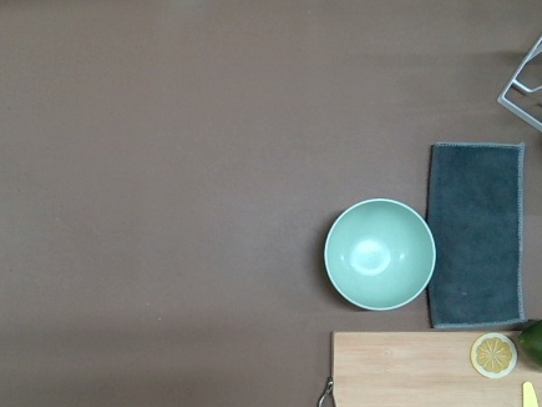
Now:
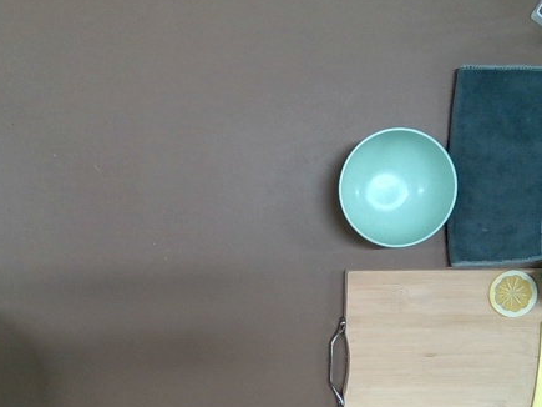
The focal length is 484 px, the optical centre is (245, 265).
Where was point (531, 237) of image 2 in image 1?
[508, 301]
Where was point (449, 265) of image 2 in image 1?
[431, 327]
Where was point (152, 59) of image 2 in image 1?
[152, 133]
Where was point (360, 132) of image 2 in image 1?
[345, 202]
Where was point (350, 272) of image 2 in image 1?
[337, 333]
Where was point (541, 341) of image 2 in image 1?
[523, 402]
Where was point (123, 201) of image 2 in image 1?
[121, 263]
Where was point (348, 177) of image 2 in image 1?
[333, 244]
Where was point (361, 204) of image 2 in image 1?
[347, 268]
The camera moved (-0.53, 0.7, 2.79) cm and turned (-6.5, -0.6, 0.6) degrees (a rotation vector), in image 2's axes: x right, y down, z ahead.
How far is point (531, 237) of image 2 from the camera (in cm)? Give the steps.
Match in image 1: (508, 301)
Lens distortion: small
With the camera's turn undone = (508, 301) rotated by (6.5, 0.6, -0.6) degrees = (514, 243)
Shift in x = 514 - 531 = -17 px
Pixels from centre = 514 - 245 = 269 px
Depth = (focal length * move right - pixels from centre * move ahead) / shift = (484 * (-0.53) - 269 * 2.79) / (-17) = (-256.52 - 750.51) / (-17) = -1007.03 / (-17) = 59.2 cm
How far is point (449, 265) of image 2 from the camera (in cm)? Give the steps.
Match in image 1: (431, 327)
Lens distortion: small
With the camera's turn undone = (431, 327) rotated by (6.5, 0.6, -0.6) degrees = (436, 270)
Shift in x = 436 - 449 = -13 px
Pixels from centre = 436 - 245 = 191 px
Depth = (focal length * move right - pixels from centre * move ahead) / shift = (484 * (-0.53) - 191 * 2.79) / (-13) = (-256.52 - 532.89) / (-13) = -789.41 / (-13) = 60.7 cm
